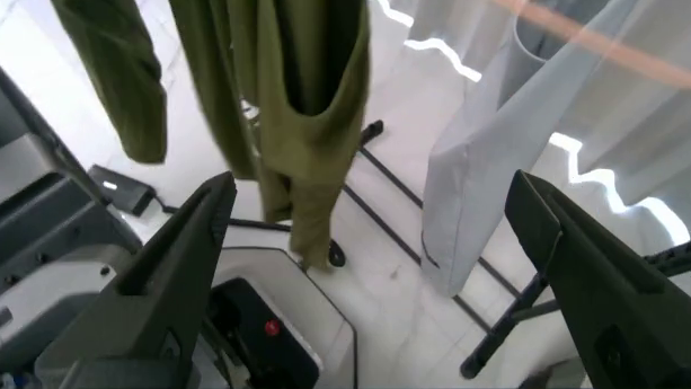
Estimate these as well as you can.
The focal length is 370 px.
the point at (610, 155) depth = 1.20 metres
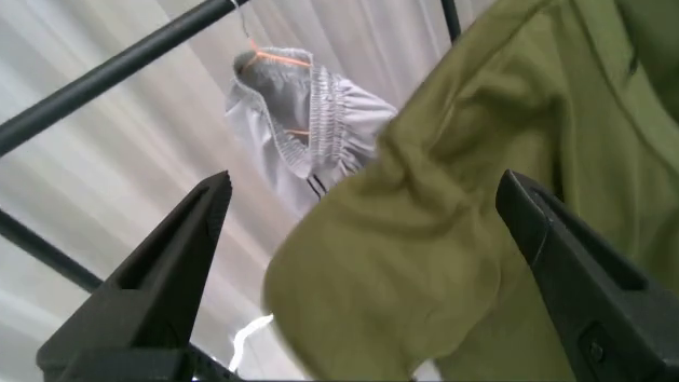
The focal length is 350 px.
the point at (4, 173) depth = 0.90 metres
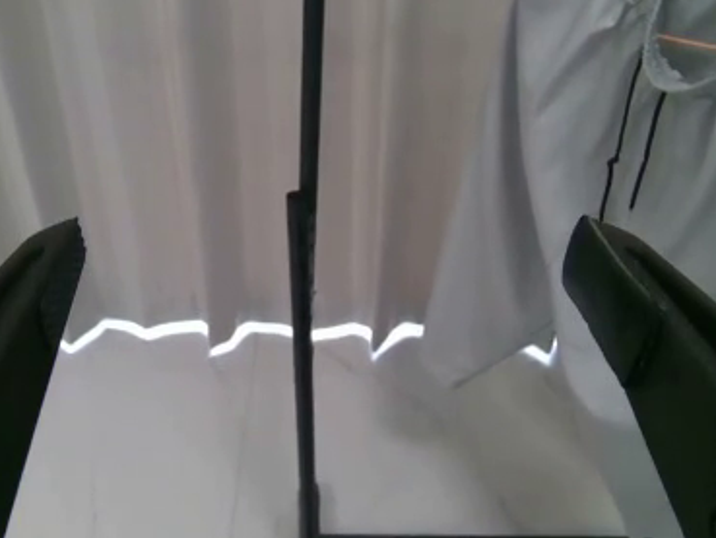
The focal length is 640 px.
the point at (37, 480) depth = 1.21 metres
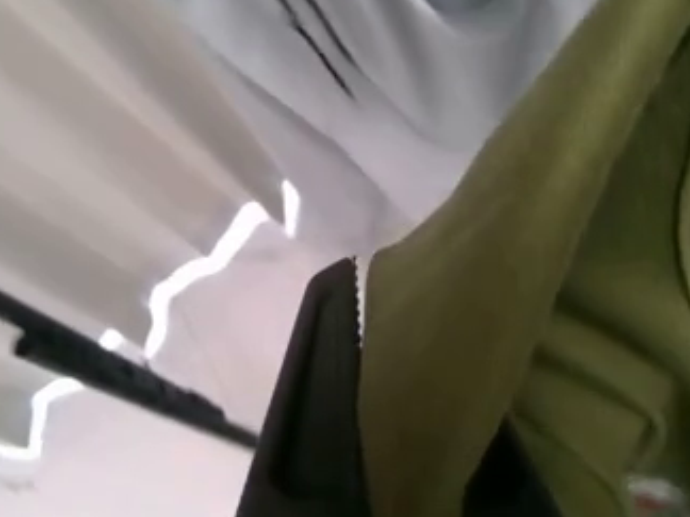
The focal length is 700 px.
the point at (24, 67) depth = 1.11 metres
